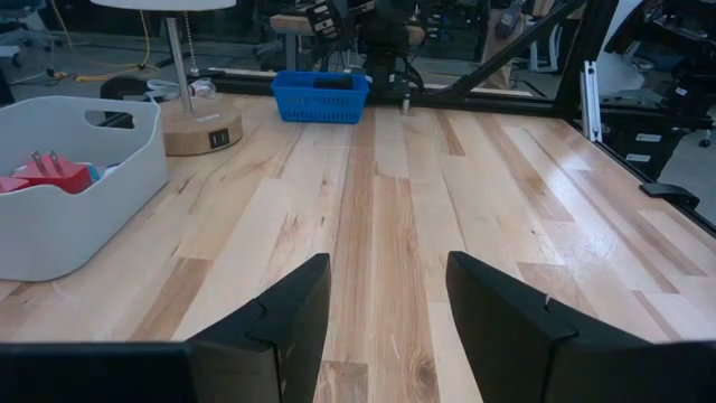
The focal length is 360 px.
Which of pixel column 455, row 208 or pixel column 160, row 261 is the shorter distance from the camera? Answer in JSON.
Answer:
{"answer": "pixel column 160, row 261"}
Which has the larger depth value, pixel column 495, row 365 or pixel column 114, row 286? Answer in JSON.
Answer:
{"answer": "pixel column 114, row 286"}
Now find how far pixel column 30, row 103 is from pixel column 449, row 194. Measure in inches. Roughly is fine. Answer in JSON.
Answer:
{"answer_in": 18}
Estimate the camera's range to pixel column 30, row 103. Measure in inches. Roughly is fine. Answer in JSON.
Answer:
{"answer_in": 15}
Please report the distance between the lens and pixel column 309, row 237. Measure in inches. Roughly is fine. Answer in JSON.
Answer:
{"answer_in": 14}
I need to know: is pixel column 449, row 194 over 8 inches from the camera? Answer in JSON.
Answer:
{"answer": true}
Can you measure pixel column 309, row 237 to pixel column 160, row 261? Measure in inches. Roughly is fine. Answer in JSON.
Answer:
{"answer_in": 5}
